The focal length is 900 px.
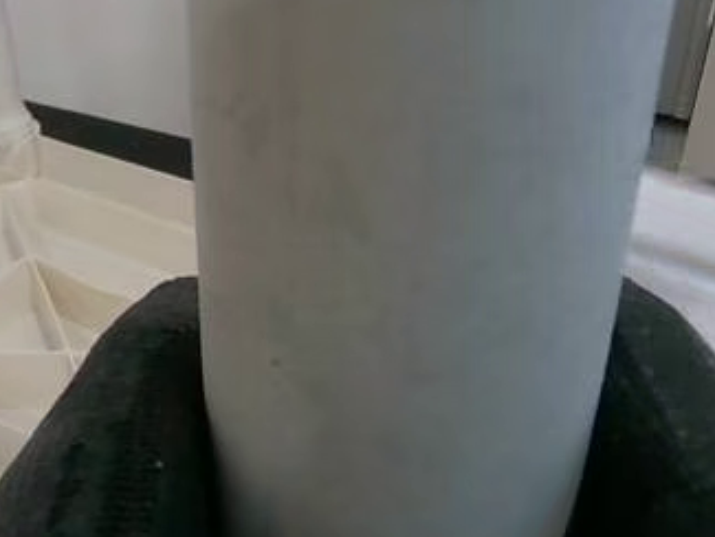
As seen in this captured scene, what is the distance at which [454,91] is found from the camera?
5.2cm

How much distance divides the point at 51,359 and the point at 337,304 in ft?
1.337

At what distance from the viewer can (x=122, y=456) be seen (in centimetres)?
6.3

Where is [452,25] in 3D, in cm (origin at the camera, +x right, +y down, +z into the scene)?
(0.5, -1.4, 5.1)

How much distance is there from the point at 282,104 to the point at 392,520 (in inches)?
1.14

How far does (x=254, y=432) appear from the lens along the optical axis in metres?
0.064

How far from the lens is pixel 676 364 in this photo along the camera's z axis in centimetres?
7.0

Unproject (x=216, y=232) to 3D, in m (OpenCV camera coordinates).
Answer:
(-0.009, -0.002, 0.060)

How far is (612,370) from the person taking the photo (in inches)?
2.77

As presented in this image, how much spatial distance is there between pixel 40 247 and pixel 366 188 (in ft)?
1.680

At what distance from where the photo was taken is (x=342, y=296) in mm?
56

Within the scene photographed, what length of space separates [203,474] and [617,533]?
3.0 centimetres

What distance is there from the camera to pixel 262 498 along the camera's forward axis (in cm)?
6.6

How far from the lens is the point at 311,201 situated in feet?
0.179

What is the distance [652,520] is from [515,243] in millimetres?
23

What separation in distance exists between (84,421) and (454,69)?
37 mm

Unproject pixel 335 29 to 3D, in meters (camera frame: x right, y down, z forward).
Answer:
(-0.001, -0.014, 0.051)

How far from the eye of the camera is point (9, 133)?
22.04 inches
